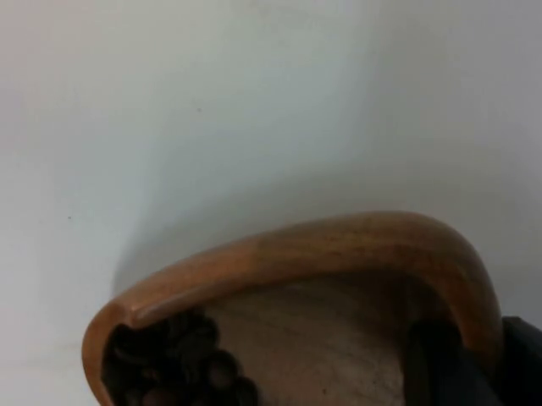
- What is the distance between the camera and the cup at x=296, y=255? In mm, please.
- 108 mm
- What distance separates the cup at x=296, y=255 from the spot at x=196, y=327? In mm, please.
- 36 mm
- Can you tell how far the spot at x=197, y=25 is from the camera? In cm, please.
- 14.2 cm
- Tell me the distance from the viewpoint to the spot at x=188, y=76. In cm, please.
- 14.3 cm
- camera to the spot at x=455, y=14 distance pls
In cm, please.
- 13.8 cm
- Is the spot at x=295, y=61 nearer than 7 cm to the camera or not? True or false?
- false
